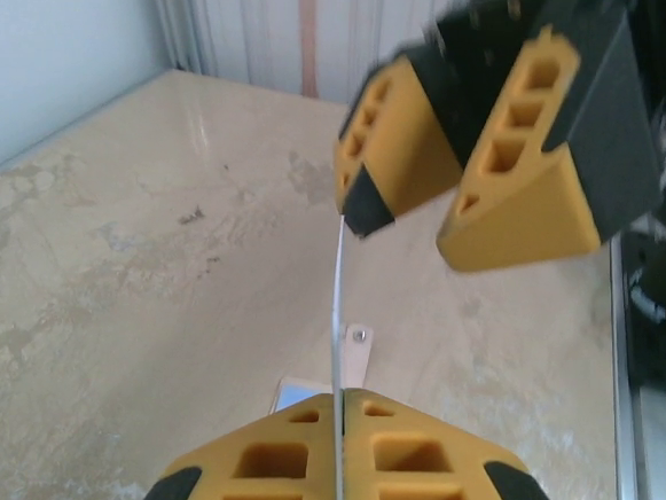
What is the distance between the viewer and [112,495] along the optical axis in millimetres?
295

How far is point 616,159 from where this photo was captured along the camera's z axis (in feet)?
0.38

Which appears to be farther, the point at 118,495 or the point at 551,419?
the point at 551,419

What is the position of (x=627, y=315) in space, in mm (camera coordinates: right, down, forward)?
(272, 61, 408)

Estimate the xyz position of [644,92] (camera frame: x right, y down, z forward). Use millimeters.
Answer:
(90, -46, 127)

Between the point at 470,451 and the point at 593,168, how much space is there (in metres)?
0.08

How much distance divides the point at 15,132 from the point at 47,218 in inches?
10.58

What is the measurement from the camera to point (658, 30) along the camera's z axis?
121 mm

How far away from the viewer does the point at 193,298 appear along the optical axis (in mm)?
416

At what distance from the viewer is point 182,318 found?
399 millimetres

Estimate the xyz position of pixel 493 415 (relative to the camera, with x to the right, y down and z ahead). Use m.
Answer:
(0.123, 0.126, 0.340)

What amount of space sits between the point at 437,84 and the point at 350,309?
10.50 inches

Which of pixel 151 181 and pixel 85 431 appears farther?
pixel 151 181

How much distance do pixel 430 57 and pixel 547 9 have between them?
1.96 inches

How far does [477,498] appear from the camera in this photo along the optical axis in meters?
0.06

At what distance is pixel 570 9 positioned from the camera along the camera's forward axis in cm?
11.9

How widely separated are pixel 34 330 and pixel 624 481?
477 mm

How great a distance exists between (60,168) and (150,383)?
35.7 centimetres

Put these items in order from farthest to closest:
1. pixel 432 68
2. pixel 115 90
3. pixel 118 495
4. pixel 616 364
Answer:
1. pixel 115 90
2. pixel 616 364
3. pixel 118 495
4. pixel 432 68

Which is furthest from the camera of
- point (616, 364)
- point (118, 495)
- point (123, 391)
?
point (616, 364)

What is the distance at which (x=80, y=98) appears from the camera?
0.74 m

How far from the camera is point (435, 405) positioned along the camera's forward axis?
34.5 cm

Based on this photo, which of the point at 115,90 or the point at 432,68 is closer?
the point at 432,68
